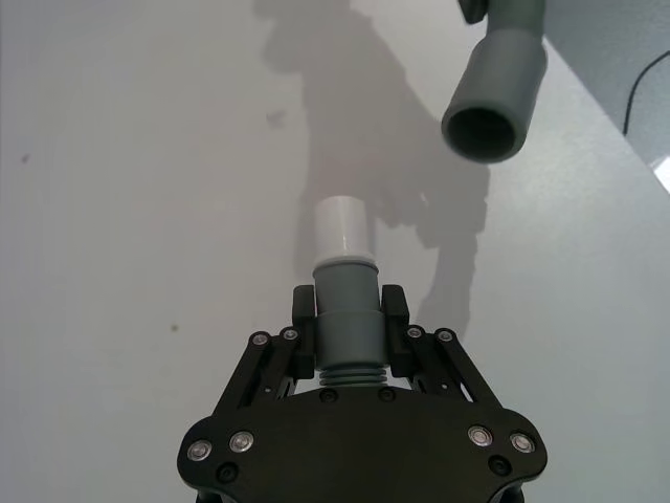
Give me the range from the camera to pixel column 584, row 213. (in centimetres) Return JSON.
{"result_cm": 24}

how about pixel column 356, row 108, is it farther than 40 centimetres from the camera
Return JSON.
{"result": false}

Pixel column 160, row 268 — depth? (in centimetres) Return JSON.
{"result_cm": 29}

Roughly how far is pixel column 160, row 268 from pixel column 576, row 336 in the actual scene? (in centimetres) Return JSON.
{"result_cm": 26}

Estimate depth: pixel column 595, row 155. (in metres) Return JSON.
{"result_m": 0.25}

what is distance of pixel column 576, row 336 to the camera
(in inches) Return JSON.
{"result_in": 8}

